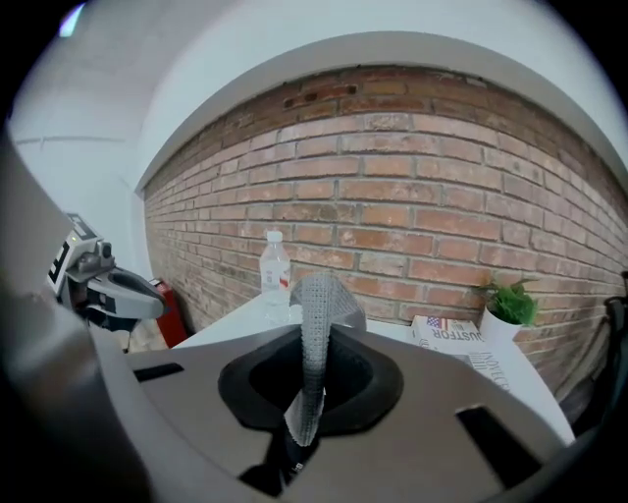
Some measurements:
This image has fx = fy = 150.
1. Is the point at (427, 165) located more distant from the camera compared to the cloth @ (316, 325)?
yes
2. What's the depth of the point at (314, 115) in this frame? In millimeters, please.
About 332 mm from the camera.
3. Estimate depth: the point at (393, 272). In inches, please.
Close to 13.2 in.
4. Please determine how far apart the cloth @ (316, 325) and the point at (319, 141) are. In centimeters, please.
Somewhere around 42.6 cm.
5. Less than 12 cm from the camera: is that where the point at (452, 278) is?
no
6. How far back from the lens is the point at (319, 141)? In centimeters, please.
It's roughly 34.4 cm from the lens.
